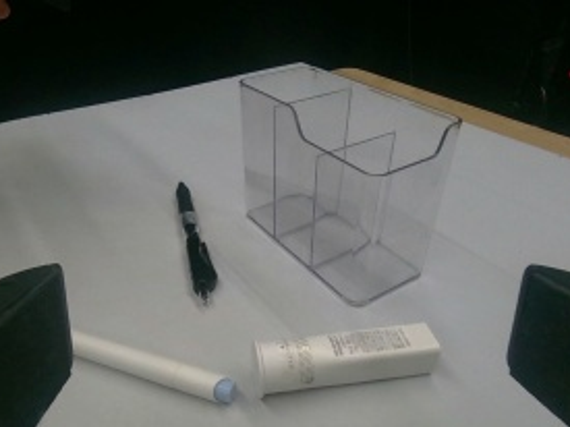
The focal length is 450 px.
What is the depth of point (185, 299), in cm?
27.4
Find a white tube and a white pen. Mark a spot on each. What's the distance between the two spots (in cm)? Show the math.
White tube: pixel (347, 355), depth: about 20.9 cm
White pen: pixel (150, 365), depth: about 22.1 cm
Offset across the image: about 9.4 cm
Depth offset = 22.1 - 20.9 = 1.2 cm
Total distance = sqrt(offset across the image^2 + depth offset^2) = sqrt(9.4^2 + 1.2^2) = 9.5 cm
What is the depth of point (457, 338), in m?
0.243
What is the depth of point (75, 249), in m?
0.318
